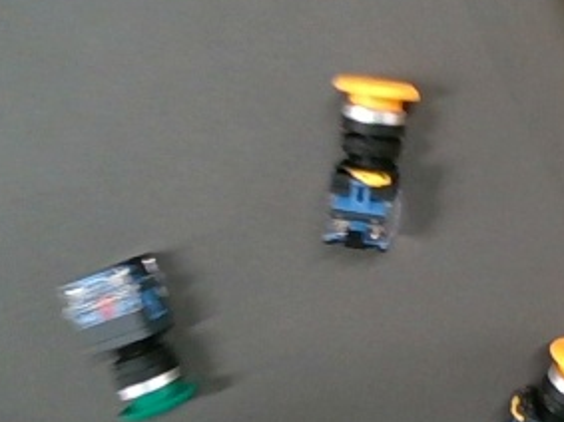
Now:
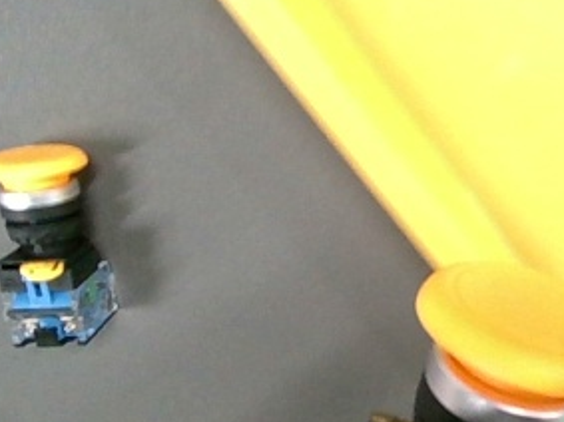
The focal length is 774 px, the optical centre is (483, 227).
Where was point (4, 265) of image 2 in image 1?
[339, 169]
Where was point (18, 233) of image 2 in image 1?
[354, 144]
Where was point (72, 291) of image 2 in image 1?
[387, 203]
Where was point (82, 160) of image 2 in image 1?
[415, 94]
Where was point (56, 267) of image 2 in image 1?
[384, 178]
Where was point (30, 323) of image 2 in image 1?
[343, 225]
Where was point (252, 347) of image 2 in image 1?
[501, 291]
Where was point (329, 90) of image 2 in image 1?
out of view
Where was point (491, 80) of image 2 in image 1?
out of view
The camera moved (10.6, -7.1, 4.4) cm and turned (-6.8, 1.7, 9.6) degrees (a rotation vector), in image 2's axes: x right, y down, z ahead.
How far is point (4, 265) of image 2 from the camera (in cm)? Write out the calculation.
Match in image 1: (339, 169)
Lens distortion: small
With the camera's turn undone = (339, 169) rotated by (6.8, -1.7, -9.6) degrees = (297, 103)
Shift in x = 297 - 4 = 293 px
Pixels from centre = 297 - 483 = -186 px
Depth = (focal length × move right - pixels from centre × move ahead) / shift = (774 × 10.6 - (-186) × 4.4) / 293 = (8204.4 - (-818.4)) / 293 = 9022.8 / 293 = 30.8 cm
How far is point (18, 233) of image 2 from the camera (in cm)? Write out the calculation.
Match in image 1: (354, 144)
Lens distortion: small
With the camera's turn undone = (354, 144) rotated by (6.8, -1.7, -9.6) degrees = (308, 75)
Shift in x = 308 - 18 = 290 px
Pixels from centre = 308 - 483 = -175 px
Depth = (focal length × move right - pixels from centre × move ahead) / shift = (774 × 10.6 - (-175) × 4.4) / 290 = (8204.4 - (-770)) / 290 = 8974.4 / 290 = 30.9 cm
